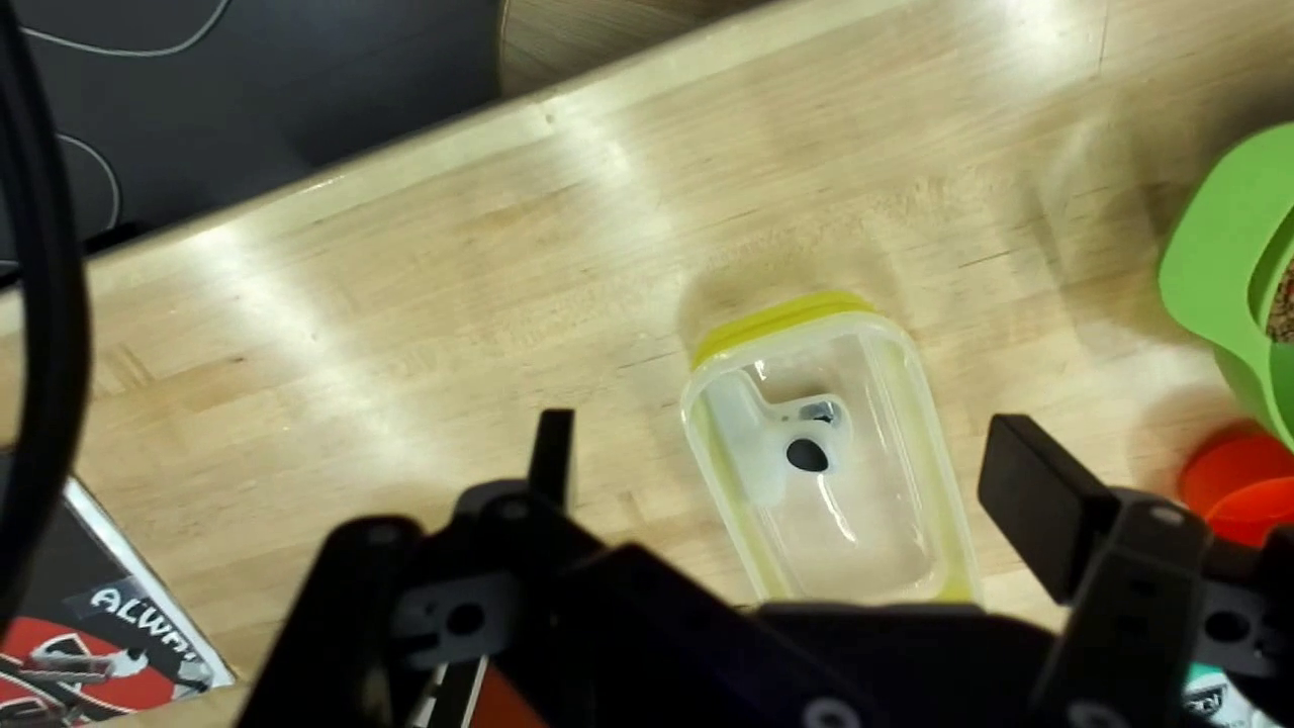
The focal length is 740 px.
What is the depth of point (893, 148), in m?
0.353
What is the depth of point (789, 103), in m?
0.346
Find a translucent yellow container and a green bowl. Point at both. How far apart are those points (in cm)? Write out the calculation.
Translucent yellow container: pixel (811, 423), depth ≈ 39.0 cm
Green bowl: pixel (1228, 254), depth ≈ 28.6 cm
Offset across the image ≈ 15.6 cm
Depth offset = 39.0 - 28.6 = 10.4 cm
Total distance = sqrt(offset across the image^2 + depth offset^2) = sqrt(15.6^2 + 10.4^2) = 18.7 cm
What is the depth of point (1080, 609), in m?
0.089
